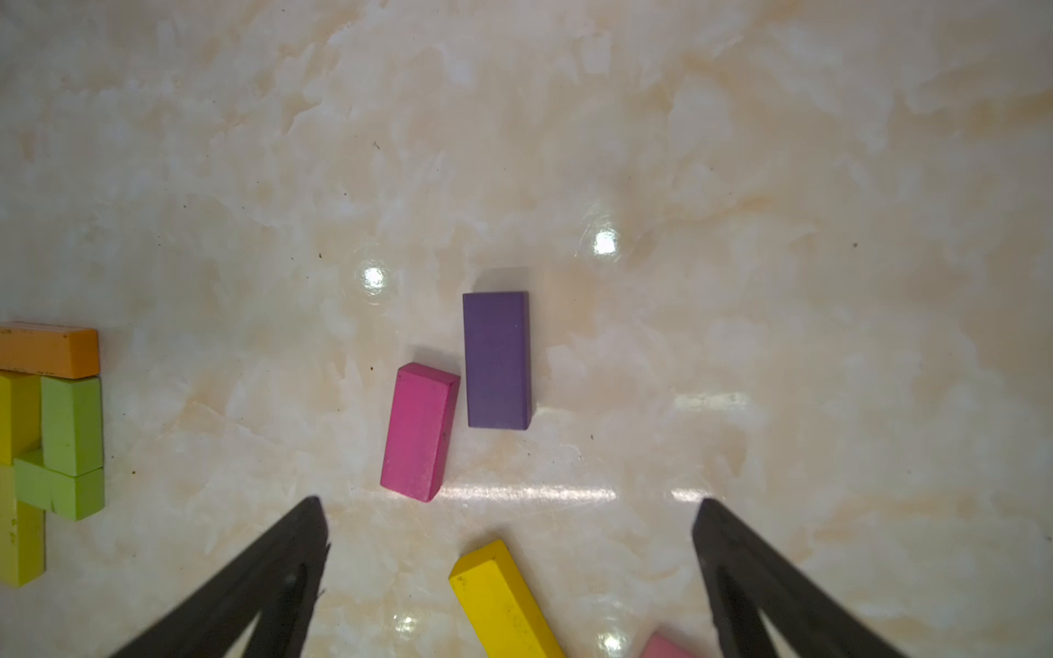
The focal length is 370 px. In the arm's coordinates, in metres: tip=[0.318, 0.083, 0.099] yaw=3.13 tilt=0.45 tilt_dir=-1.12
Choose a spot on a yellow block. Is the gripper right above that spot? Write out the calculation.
Yellow block: at (499, 604)
Where the gripper would land: (557, 414)
Gap right in the picture: about -0.026 m
Gap up in the picture: about -0.087 m
Picture right, in the arm's axes = (cos(yaw), sin(yaw)) = (cos(3.13), sin(3.13)) = (-1.000, 0.012)
Picture up, in the arm's axes = (-sin(yaw), cos(yaw)) = (-0.012, -1.000)
Move = gap right * picture right + gap up * picture up = -0.026 * (-1.000, 0.012) + (-0.087) * (-0.012, -1.000) = (0.027, 0.087) m
Target = tip + move = (0.318, 0.083) + (0.027, 0.087) = (0.345, 0.170) m
Length of the move = sqrt(0.027^2 + 0.087^2) = 0.091 m
Lined up (within 0.02 m)? 0.091 >= 0.02, so no
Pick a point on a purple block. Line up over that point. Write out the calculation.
Purple block: at (495, 311)
Where the gripper would land: (557, 414)
Gap right in the picture: about -0.028 m
Gap up in the picture: about 0.049 m
Picture right, in the arm's axes = (cos(yaw), sin(yaw)) = (cos(3.13), sin(3.13)) = (-1.000, 0.012)
Picture up, in the arm's axes = (-sin(yaw), cos(yaw)) = (-0.012, -1.000)
Move = gap right * picture right + gap up * picture up = -0.028 * (-1.000, 0.012) + 0.049 * (-0.012, -1.000) = (0.027, -0.049) m
Target = tip + move = (0.318, 0.083) + (0.027, -0.049) = (0.345, 0.034) m
Length of the move = sqrt(0.027^2 + (-0.049)^2) = 0.056 m
Lined up before moving (within 0.02 m)? 0.056 >= 0.02, so no
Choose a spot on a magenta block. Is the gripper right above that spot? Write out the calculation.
Magenta block: at (425, 387)
Where the gripper would land: (557, 414)
Gap right in the picture: about -0.063 m
Gap up in the picture: about 0.013 m
Picture right, in the arm's axes = (cos(yaw), sin(yaw)) = (cos(3.13), sin(3.13)) = (-1.000, 0.012)
Picture up, in the arm's axes = (-sin(yaw), cos(yaw)) = (-0.012, -1.000)
Move = gap right * picture right + gap up * picture up = -0.063 * (-1.000, 0.012) + 0.013 * (-0.012, -1.000) = (0.063, -0.014) m
Target = tip + move = (0.318, 0.083) + (0.063, -0.014) = (0.381, 0.069) m
Length of the move = sqrt(0.063^2 + (-0.014)^2) = 0.065 m
Lined up (within 0.02 m)? 0.065 >= 0.02, so no
